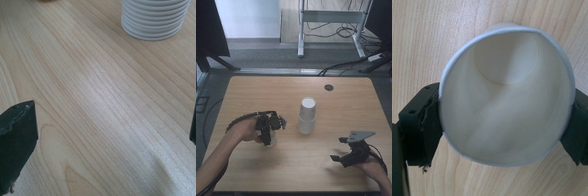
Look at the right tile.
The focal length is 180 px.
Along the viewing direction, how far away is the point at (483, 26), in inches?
5.8

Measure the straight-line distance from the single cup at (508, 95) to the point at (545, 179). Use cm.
12.3

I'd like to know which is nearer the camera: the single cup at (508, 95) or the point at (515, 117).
point at (515, 117)

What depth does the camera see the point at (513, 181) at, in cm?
21.4

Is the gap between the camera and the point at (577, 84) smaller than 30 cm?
yes

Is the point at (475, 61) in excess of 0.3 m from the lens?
no

